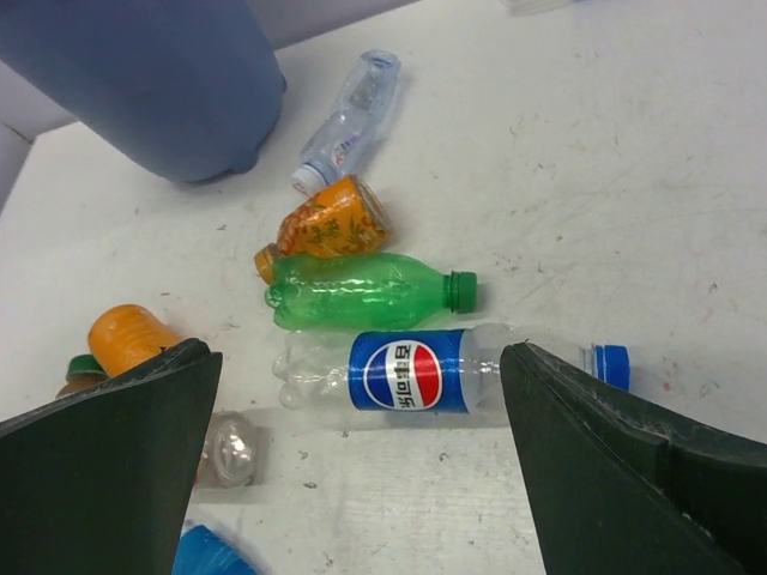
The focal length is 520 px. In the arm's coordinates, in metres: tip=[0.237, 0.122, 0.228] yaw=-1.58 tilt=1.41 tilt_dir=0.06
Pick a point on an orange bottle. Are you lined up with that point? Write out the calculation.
Orange bottle: pixel (130, 336)
Spot straight below the gripper: (508, 480)
Offset right in the picture: about -0.297 m
Offset up in the picture: about 0.132 m
Picture right, in the arm's axes = (cos(yaw), sin(yaw)) = (cos(-1.58), sin(-1.58)) = (-0.009, -1.000)
Picture up, in the arm's axes = (-sin(yaw), cos(yaw)) = (1.000, -0.009)
Move = offset right * picture right + offset up * picture up = -0.297 * (-0.009, -1.000) + 0.132 * (1.000, -0.009) = (0.135, 0.296) m
Goal = tip + move = (0.237, 0.122) + (0.135, 0.296) = (0.372, 0.418) m
Distance to move = sqrt(0.135^2 + 0.296^2) = 0.325 m
Lined up (within 0.02 m)? 0.325 >= 0.02, so no
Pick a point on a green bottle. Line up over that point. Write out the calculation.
Green bottle: pixel (369, 290)
Spot straight below the gripper: (508, 480)
Offset right in the picture: about -0.073 m
Offset up in the picture: about 0.129 m
Picture right, in the arm's axes = (cos(yaw), sin(yaw)) = (cos(-1.58), sin(-1.58)) = (-0.009, -1.000)
Picture up, in the arm's axes = (-sin(yaw), cos(yaw)) = (1.000, -0.009)
Move = offset right * picture right + offset up * picture up = -0.073 * (-0.009, -1.000) + 0.129 * (1.000, -0.009) = (0.130, 0.072) m
Goal = tip + move = (0.237, 0.122) + (0.130, 0.072) = (0.367, 0.194) m
Distance to move = sqrt(0.130^2 + 0.072^2) = 0.149 m
Already lined up (within 0.02 m)? 0.149 >= 0.02, so no
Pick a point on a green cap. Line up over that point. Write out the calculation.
Green cap: pixel (461, 278)
Spot straight below the gripper: (508, 480)
Offset right in the picture: about -0.009 m
Offset up in the picture: about 0.137 m
Picture right, in the arm's axes = (cos(yaw), sin(yaw)) = (cos(-1.58), sin(-1.58)) = (-0.009, -1.000)
Picture up, in the arm's axes = (-sin(yaw), cos(yaw)) = (1.000, -0.009)
Move = offset right * picture right + offset up * picture up = -0.009 * (-0.009, -1.000) + 0.137 * (1.000, -0.009) = (0.137, 0.008) m
Goal = tip + move = (0.237, 0.122) + (0.137, 0.008) = (0.374, 0.130) m
Distance to move = sqrt(0.137^2 + 0.008^2) = 0.137 m
Already lined up (within 0.02 m)? 0.137 >= 0.02, so no
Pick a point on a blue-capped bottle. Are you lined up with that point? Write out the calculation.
Blue-capped bottle: pixel (426, 370)
Spot straight below the gripper: (508, 480)
Offset right in the picture: about -0.033 m
Offset up in the picture: about 0.059 m
Picture right, in the arm's axes = (cos(yaw), sin(yaw)) = (cos(-1.58), sin(-1.58)) = (-0.009, -1.000)
Picture up, in the arm's axes = (-sin(yaw), cos(yaw)) = (1.000, -0.009)
Move = offset right * picture right + offset up * picture up = -0.033 * (-0.009, -1.000) + 0.059 * (1.000, -0.009) = (0.059, 0.032) m
Goal = tip + move = (0.237, 0.122) + (0.059, 0.032) = (0.296, 0.154) m
Distance to move = sqrt(0.059^2 + 0.032^2) = 0.067 m
Lined up (within 0.02 m)? 0.067 >= 0.02, so no
